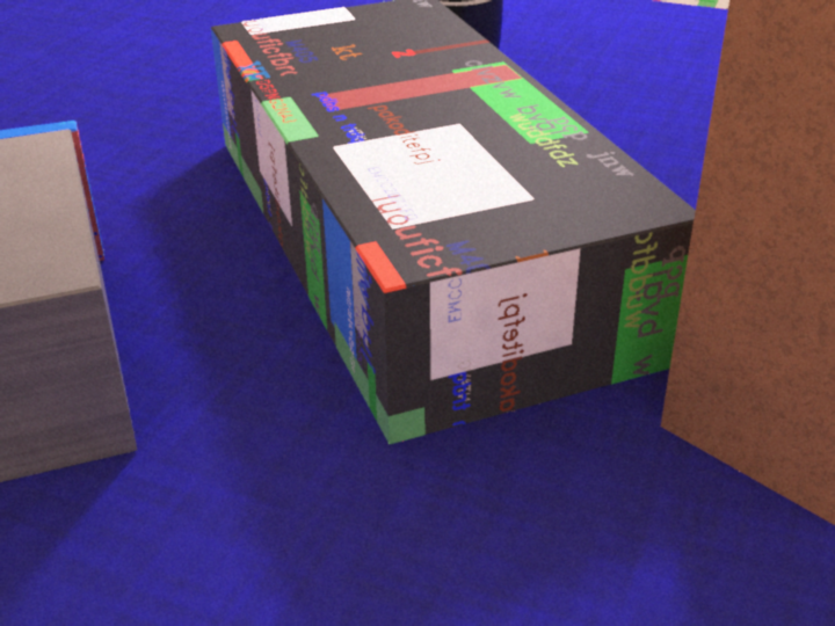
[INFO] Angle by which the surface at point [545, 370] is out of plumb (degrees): 0
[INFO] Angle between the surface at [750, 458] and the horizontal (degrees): 90
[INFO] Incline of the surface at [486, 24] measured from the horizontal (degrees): 89
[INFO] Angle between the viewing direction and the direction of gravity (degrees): 55
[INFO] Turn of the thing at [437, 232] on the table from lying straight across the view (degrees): 69
